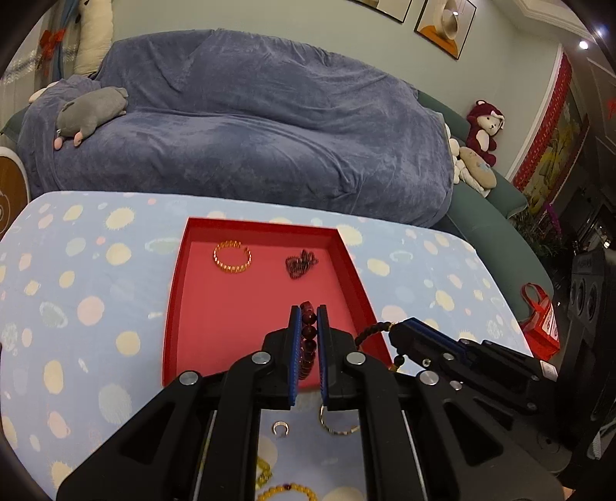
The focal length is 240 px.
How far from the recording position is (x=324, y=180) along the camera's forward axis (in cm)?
90.2

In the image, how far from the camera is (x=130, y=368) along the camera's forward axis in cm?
18.6

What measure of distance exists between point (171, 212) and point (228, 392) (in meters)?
0.409

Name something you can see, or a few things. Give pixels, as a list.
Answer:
- ring (280, 429)

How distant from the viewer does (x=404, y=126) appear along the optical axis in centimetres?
115.6

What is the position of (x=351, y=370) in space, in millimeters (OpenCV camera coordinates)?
(15, 41, 73)

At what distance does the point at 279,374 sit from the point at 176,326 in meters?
0.219

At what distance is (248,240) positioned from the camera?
14.48 inches

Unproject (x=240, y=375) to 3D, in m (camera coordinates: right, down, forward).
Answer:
(-0.023, 0.042, 0.069)

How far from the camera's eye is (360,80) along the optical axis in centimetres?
114.9

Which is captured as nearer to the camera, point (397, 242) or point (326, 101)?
point (397, 242)

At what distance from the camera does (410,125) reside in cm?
115.9

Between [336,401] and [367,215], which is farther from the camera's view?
[367,215]

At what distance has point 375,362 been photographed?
0.075 m

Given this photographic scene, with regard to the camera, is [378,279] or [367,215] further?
[367,215]

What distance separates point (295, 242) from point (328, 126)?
0.962 meters

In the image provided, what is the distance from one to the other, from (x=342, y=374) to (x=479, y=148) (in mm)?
2347

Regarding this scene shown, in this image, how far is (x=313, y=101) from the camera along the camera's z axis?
105.5 centimetres
